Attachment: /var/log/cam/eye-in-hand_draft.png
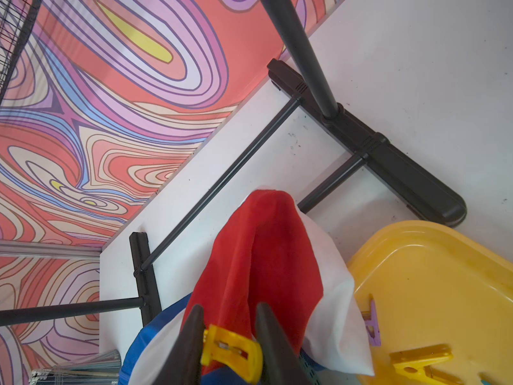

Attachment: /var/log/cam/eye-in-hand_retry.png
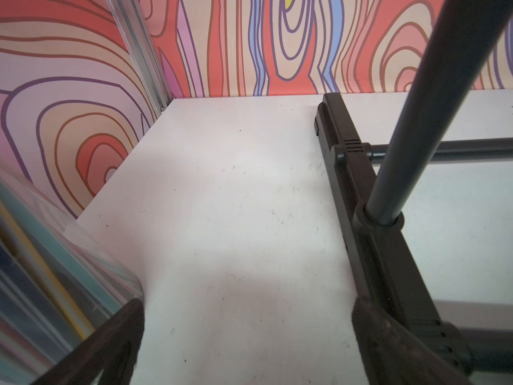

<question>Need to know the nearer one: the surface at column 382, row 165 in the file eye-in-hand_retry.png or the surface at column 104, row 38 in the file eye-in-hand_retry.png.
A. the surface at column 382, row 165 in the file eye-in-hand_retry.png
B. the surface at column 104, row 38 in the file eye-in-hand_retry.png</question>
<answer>A. the surface at column 382, row 165 in the file eye-in-hand_retry.png</answer>
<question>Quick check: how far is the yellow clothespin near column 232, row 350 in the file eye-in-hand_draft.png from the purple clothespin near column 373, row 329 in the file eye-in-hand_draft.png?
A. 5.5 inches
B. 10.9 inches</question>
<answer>B. 10.9 inches</answer>
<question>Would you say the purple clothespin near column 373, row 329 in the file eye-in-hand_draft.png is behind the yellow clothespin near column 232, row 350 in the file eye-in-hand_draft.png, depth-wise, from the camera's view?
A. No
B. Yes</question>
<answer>B. Yes</answer>
